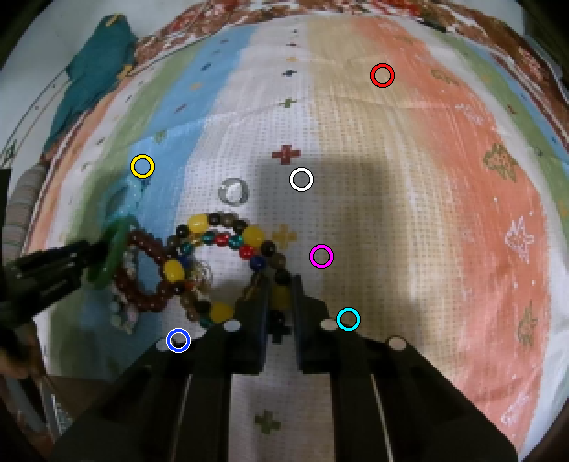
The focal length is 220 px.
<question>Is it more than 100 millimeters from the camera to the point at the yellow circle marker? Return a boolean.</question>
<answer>true</answer>
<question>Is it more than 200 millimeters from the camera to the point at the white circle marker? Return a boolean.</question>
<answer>false</answer>
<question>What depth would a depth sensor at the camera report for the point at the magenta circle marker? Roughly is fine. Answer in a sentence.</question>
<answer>The point at the magenta circle marker sits about 120 millimeters away.</answer>
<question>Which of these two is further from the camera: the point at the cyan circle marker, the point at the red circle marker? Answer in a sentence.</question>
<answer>The point at the red circle marker is farther.</answer>
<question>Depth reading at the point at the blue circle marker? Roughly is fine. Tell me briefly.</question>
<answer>Estimated at 117 millimeters.</answer>
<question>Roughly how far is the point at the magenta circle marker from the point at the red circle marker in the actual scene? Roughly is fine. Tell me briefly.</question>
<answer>~205 millimeters</answer>
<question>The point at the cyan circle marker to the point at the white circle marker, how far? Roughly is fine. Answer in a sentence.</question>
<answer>I'd say 89 millimeters.</answer>
